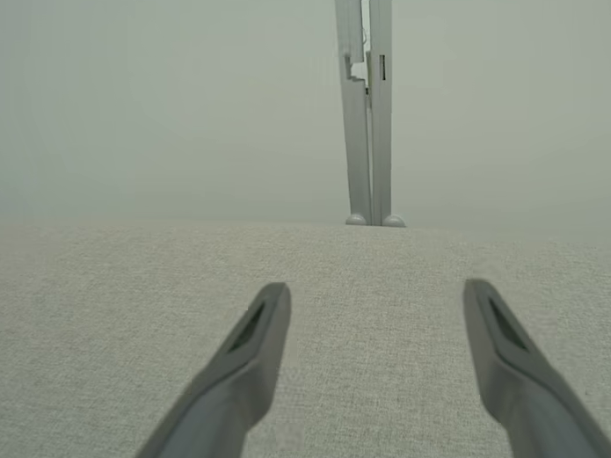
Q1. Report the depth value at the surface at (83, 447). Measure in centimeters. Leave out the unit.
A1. 24.9

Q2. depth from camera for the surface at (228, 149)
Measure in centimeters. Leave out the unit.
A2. 79.2

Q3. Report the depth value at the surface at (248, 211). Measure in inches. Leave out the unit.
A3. 33.1

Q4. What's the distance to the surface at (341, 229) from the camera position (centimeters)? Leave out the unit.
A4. 46.0

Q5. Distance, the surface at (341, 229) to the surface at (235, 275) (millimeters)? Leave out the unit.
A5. 129

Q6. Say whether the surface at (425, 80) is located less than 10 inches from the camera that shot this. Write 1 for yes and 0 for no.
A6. 0

